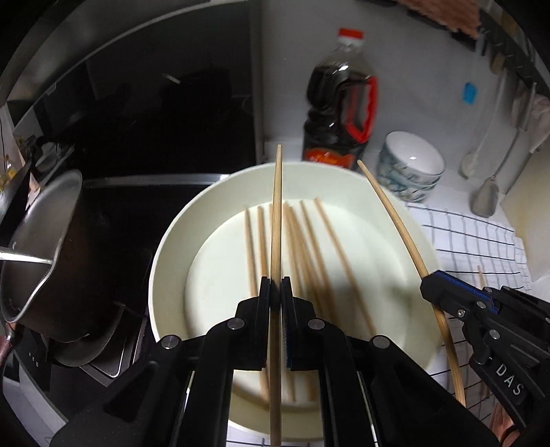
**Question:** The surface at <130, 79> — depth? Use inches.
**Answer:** 8.1 in.

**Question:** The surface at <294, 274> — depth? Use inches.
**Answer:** 9.0 in.

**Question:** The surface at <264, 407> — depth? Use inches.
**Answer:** 5.6 in.

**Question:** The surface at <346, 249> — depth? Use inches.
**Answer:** 9.8 in.

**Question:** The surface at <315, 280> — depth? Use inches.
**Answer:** 8.8 in.

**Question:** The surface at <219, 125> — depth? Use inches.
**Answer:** 11.0 in.

